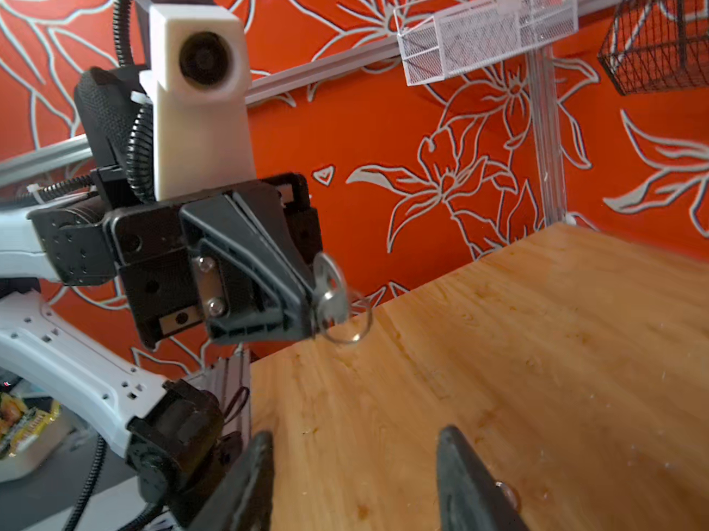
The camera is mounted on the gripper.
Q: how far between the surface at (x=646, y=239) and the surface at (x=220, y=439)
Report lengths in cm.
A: 78.4cm
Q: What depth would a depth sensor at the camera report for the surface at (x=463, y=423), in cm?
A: 44.9cm
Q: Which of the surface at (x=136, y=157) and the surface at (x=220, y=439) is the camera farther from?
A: the surface at (x=220, y=439)
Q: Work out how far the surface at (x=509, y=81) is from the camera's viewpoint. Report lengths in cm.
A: 72.7cm
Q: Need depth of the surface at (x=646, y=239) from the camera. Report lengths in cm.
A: 66.1cm
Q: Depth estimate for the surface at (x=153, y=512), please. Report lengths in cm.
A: 38.3cm
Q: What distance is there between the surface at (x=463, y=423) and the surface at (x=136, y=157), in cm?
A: 42.4cm
